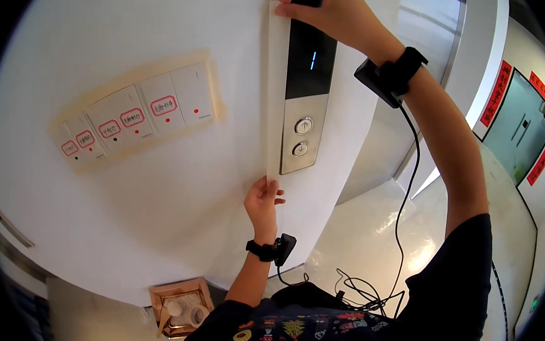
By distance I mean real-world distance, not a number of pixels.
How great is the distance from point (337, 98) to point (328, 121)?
0.169 ft

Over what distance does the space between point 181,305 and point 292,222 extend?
0.668m

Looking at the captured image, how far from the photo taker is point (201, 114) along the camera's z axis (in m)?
0.238

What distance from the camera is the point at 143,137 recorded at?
21.8 cm

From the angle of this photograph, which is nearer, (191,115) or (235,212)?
(191,115)

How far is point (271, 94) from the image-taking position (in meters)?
0.243

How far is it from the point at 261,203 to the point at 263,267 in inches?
5.05

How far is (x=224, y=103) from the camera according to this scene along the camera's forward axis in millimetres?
249

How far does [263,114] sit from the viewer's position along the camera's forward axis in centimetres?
28.0

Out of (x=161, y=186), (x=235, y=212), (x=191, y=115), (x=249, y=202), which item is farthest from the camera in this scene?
(x=235, y=212)

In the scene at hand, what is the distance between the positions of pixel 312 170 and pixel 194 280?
71.8 centimetres

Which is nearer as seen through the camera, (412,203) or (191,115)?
(191,115)

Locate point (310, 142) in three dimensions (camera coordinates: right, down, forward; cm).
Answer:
(7.4, -5.3, 36.7)

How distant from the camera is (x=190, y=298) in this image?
2.331 feet

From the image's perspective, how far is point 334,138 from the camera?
1.286ft

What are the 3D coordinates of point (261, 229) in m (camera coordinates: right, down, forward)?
(-0.021, 0.109, 0.350)

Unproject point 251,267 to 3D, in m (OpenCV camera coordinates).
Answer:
(-0.041, 0.188, 0.343)

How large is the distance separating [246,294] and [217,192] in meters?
0.219

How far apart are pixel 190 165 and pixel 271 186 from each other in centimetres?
16.2

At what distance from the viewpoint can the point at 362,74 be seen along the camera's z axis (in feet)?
0.634

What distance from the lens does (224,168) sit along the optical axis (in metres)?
0.341

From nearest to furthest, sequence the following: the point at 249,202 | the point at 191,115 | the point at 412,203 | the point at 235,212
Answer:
the point at 191,115
the point at 249,202
the point at 235,212
the point at 412,203
